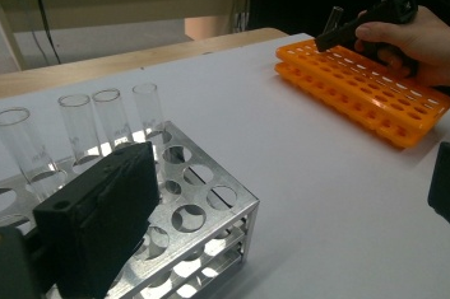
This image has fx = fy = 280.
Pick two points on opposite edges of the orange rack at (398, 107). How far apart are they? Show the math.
Actual span ≈ 23.9 cm
Edges: (278, 49), (432, 126)
Span in pixels = √((432 − 278)² + (126 − 49)²) = 172 px
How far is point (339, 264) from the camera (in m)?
0.23
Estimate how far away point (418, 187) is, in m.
0.31
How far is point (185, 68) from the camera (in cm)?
43.6
